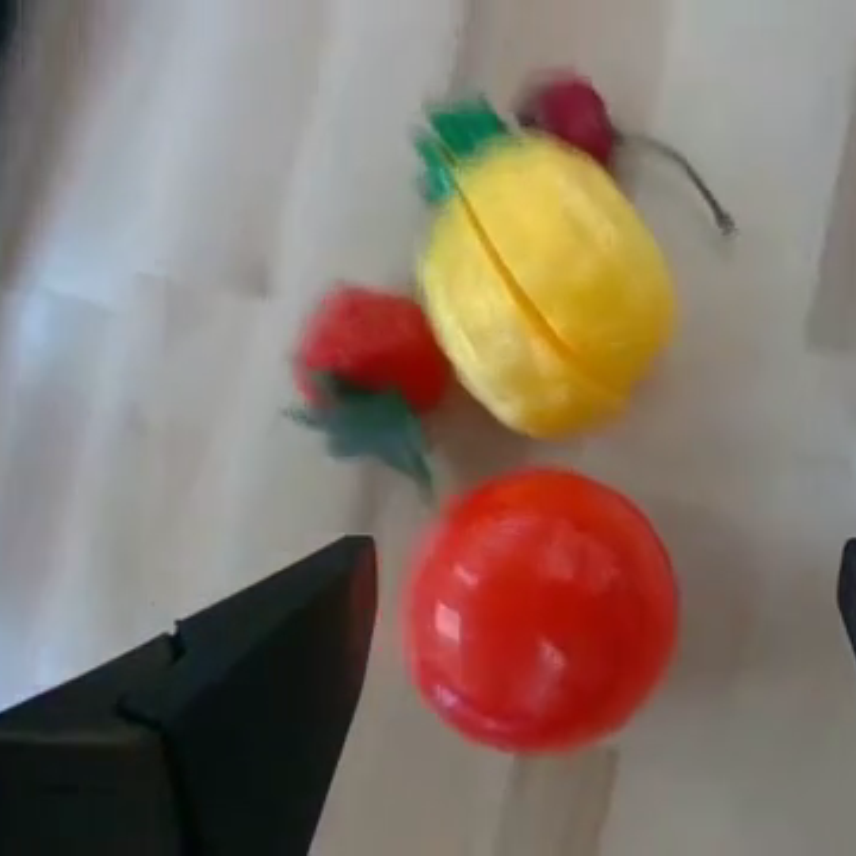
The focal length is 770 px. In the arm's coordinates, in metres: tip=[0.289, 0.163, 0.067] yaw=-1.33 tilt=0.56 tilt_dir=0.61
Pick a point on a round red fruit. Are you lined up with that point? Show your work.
Round red fruit: at (540, 609)
Spot straight below the gripper: (632, 570)
Offset right in the image ~ -0.014 m
Offset up in the image ~ -0.007 m
Image right, in the arm's axes = (cos(yaw), sin(yaw)) = (cos(-1.33), sin(-1.33)) = (0.238, -0.971)
Image up, in the arm's axes = (-sin(yaw), cos(yaw)) = (0.971, 0.238)
Move = offset right * image right + offset up * image up = -0.014 * (0.238, -0.971) + (-0.007) * (0.971, 0.238) = (-0.010, 0.012) m
New position = tip + move = (0.289, 0.163) + (-0.010, 0.012) = (0.279, 0.175) m
Length of the move = sqrt((-0.010)**2 + 0.012**2) = 0.016 m
Lined up (within 0.02 m)? 0.016 < 0.02, so yes
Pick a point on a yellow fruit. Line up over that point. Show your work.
Yellow fruit: at (548, 281)
Spot straight below the gripper: (632, 570)
Offset right in the image ~ -0.012 m
Offset up in the image ~ 0.050 m
Image right, in the arm's axes = (cos(yaw), sin(yaw)) = (cos(-1.33), sin(-1.33)) = (0.238, -0.971)
Image up, in the arm's axes = (-sin(yaw), cos(yaw)) = (0.971, 0.238)
Move = offset right * image right + offset up * image up = -0.012 * (0.238, -0.971) + 0.050 * (0.971, 0.238) = (0.046, 0.024) m
New position = tip + move = (0.289, 0.163) + (0.046, 0.024) = (0.335, 0.187) m
Length of the move = sqrt(0.046**2 + 0.024**2) = 0.052 m
Lined up before moving (within 0.02 m)? 0.052 >= 0.02, so no
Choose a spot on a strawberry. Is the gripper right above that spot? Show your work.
Strawberry: at (369, 353)
Spot straight below the gripper: (632, 570)
Offset right in the image ~ -0.055 m
Offset up in the image ~ 0.044 m
Image right, in the arm's axes = (cos(yaw), sin(yaw)) = (cos(-1.33), sin(-1.33)) = (0.238, -0.971)
Image up, in the arm's axes = (-sin(yaw), cos(yaw)) = (0.971, 0.238)
Move = offset right * image right + offset up * image up = -0.055 * (0.238, -0.971) + 0.044 * (0.971, 0.238) = (0.030, 0.064) m
New position = tip + move = (0.289, 0.163) + (0.030, 0.064) = (0.319, 0.227) m
Length of the move = sqrt(0.030**2 + 0.064**2) = 0.071 m
Lined up (within 0.02 m)? 0.071 >= 0.02, so no
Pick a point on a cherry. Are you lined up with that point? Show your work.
Cherry: at (571, 112)
Spot straight below the gripper: (632, 570)
Offset right in the image ~ -0.013 m
Offset up in the image ~ 0.101 m
Image right, in the arm's axes = (cos(yaw), sin(yaw)) = (cos(-1.33), sin(-1.33)) = (0.238, -0.971)
Image up, in the arm's axes = (-sin(yaw), cos(yaw)) = (0.971, 0.238)
Move = offset right * image right + offset up * image up = -0.013 * (0.238, -0.971) + 0.101 * (0.971, 0.238) = (0.095, 0.037) m
New position = tip + move = (0.289, 0.163) + (0.095, 0.037) = (0.384, 0.200) m
Length of the move = sqrt(0.095**2 + 0.037**2) = 0.102 m
Lined up (within 0.02 m)? 0.102 >= 0.02, so no
